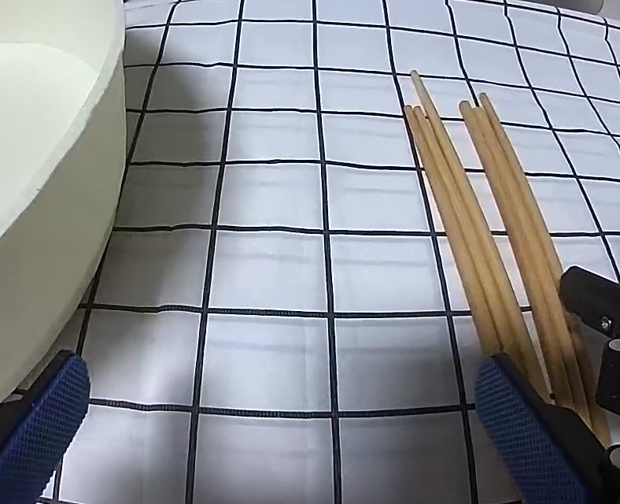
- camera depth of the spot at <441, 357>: 175 mm
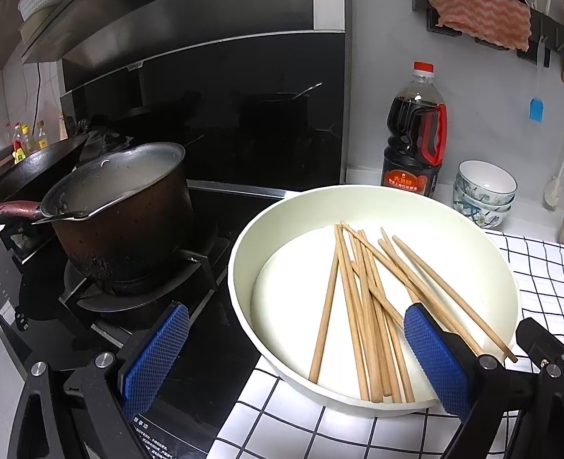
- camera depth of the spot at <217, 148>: 506 mm
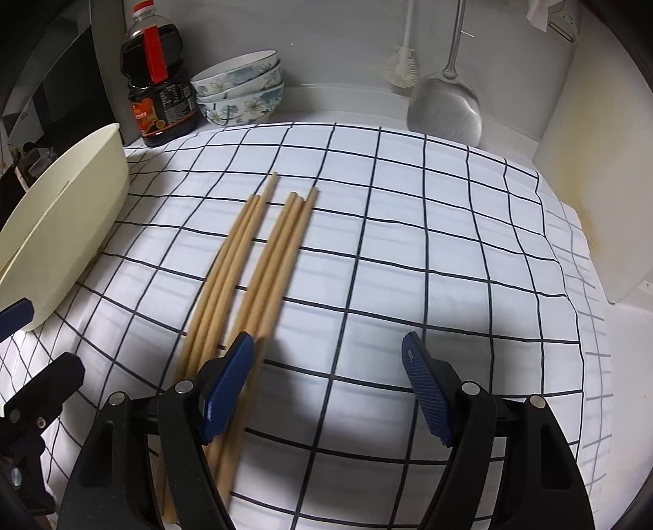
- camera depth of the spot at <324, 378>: 121 mm
